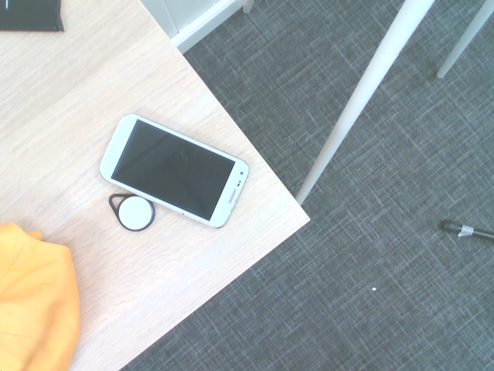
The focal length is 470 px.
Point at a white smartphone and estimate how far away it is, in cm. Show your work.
Pixel: (175, 171)
Opposite edges: (109, 143), (237, 198)
Size in the image = sqrt((237 - 109)**2 + (198 - 143)**2) = 139 px
Real size ~ 12.9 cm
Depth = focal length * real size / size in the image = 470 * 12.9 / 139 = 43.6 cm
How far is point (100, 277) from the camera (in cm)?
43.6
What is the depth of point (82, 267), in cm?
43.6
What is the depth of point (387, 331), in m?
1.119
